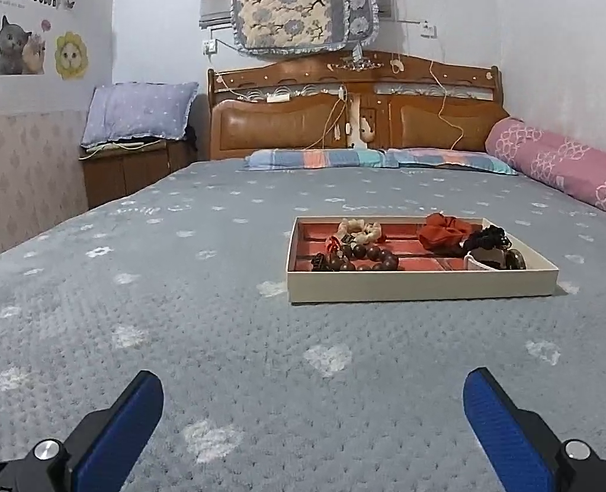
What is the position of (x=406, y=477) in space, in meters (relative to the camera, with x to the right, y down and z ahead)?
(0.058, 0.130, 0.171)

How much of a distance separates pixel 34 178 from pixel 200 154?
99.2 cm

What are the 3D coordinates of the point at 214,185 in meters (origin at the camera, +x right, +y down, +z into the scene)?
(-0.299, -0.209, 1.211)

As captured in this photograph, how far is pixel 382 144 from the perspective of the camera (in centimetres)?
196.1

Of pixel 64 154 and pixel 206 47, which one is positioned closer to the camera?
pixel 64 154

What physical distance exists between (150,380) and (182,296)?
31.6 centimetres

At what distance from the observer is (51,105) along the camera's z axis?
151.8 cm

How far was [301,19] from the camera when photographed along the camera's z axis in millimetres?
1863

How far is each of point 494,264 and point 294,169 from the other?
1.252 meters

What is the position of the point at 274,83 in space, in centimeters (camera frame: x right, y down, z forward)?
(-17.1, -96.9, 203.3)

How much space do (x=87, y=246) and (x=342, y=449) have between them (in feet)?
1.953

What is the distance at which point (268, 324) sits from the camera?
34.6cm

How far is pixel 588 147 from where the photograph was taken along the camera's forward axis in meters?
1.146

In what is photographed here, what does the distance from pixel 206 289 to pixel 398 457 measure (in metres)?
0.300

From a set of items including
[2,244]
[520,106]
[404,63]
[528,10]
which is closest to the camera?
[2,244]

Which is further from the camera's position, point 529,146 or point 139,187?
point 139,187

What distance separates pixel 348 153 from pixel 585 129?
1117 mm

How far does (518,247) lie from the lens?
0.473m

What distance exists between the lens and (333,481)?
0.569 ft

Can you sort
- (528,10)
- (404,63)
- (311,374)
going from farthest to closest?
(404,63) → (528,10) → (311,374)

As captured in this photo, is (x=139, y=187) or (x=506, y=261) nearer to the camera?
(x=506, y=261)

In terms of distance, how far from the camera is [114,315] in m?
0.353

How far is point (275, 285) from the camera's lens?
0.435 meters
